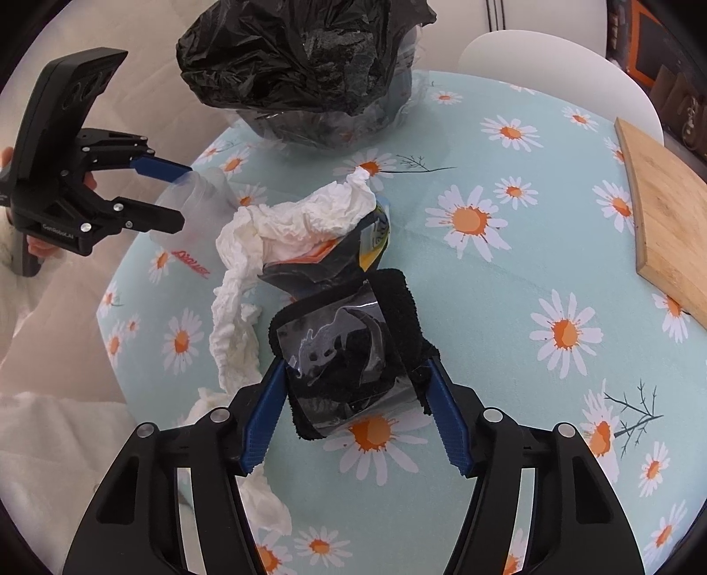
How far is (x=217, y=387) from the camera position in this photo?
18.1 centimetres

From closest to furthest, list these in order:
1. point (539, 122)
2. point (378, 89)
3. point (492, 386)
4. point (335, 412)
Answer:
point (335, 412) < point (492, 386) < point (378, 89) < point (539, 122)

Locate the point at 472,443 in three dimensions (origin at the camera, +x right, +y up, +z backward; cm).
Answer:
(3.4, -4.3, -6.4)

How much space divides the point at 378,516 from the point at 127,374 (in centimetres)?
29.3

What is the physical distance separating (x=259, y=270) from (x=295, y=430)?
3.98 inches

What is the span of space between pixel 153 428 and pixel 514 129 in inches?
13.55

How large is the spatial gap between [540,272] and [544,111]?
238 mm

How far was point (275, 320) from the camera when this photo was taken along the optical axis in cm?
12.0

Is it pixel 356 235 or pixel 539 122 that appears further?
pixel 539 122

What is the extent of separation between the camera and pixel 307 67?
0.450ft

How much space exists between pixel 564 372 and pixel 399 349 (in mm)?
111

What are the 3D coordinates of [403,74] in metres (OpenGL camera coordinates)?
(0.047, 0.202, -0.187)

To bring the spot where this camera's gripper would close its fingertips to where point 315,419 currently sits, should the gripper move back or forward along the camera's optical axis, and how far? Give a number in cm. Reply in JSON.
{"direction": "back", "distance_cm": 2.1}

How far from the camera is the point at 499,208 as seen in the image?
0.176 meters

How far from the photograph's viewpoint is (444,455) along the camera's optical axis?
0.410ft

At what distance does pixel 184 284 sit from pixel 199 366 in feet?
0.315

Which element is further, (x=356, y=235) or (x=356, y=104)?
(x=356, y=104)

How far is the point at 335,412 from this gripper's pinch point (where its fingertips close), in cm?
2.6

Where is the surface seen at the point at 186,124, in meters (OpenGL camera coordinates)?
(-0.396, 0.405, -0.465)

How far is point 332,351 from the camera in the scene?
11.0cm

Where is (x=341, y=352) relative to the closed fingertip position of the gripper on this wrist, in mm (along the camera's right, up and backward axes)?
(-6, 13, 20)

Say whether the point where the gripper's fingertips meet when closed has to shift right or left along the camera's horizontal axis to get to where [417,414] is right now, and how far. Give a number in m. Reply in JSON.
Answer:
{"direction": "right", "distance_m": 0.035}

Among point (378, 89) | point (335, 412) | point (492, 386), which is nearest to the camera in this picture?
point (335, 412)

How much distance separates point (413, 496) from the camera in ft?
0.390

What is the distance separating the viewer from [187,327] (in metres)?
0.215

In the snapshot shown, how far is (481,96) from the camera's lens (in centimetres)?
24.2

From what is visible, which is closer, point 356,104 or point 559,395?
point 559,395
